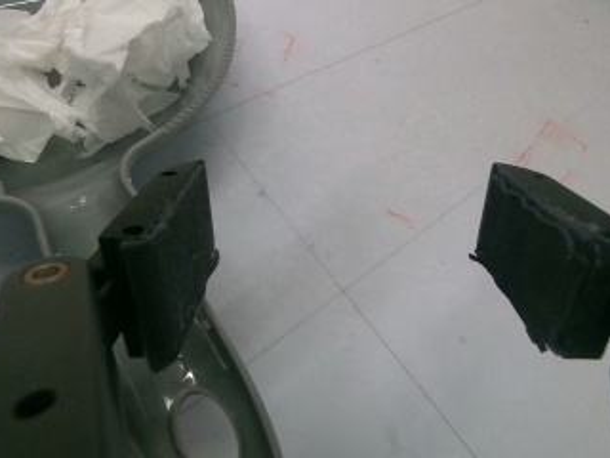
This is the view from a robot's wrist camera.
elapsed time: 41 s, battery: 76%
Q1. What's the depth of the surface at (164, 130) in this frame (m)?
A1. About 0.160 metres

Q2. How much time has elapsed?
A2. 41 seconds have elapsed.

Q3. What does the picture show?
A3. A gripper's two black fingers are held apart over a pale, marked surface, beside a grey-green plastic object with crumpled white tissue in it.

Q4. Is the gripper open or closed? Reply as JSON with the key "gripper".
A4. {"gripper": "open"}

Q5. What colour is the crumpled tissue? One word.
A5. White

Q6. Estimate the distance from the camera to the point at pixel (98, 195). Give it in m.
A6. About 0.151 metres

